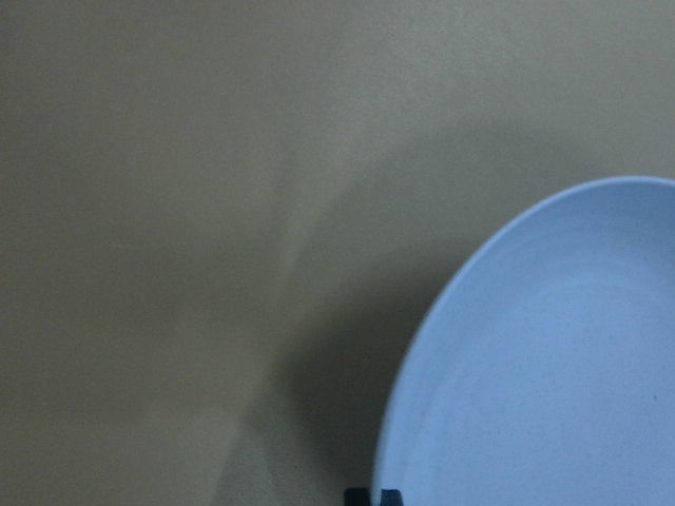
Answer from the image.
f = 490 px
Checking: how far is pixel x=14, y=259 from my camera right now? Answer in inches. I'd say 6.3 inches.
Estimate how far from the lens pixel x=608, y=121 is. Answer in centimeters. 25.0 centimeters.
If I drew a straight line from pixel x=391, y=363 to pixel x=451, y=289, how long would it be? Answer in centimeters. Best guess: 4.8 centimeters.
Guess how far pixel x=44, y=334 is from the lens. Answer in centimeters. The depth is 16.5 centimeters.
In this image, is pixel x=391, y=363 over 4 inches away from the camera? yep
